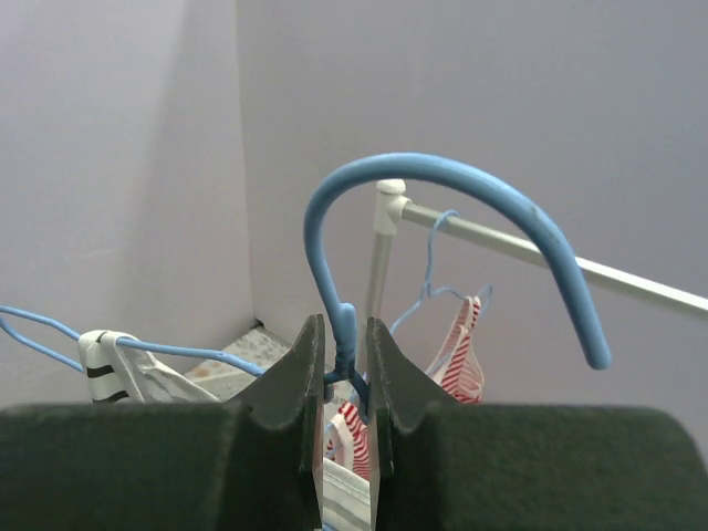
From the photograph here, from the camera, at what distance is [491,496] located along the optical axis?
0.029 metres

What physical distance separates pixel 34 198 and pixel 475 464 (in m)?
0.796

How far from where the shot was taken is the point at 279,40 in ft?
2.541

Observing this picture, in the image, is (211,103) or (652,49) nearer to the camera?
(652,49)

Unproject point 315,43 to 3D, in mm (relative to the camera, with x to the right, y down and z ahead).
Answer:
(-66, -385, 734)

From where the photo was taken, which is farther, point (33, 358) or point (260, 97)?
point (260, 97)

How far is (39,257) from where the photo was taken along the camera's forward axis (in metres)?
0.679

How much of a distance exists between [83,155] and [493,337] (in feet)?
2.449

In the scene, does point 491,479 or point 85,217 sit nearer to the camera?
point 491,479

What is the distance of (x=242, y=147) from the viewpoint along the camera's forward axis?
0.940 metres

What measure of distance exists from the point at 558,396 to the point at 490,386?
0.392ft

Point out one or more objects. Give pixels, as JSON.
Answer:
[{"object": "hanger", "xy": [443, 177]}]

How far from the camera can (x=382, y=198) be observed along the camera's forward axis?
0.468 metres

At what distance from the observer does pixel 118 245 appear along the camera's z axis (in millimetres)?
783

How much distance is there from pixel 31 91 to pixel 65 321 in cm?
37.5

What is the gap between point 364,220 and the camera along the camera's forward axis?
0.834 metres

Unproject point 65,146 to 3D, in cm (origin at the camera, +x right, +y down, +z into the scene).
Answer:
(-44.1, -18.9, 65.6)

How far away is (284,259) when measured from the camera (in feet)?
3.309
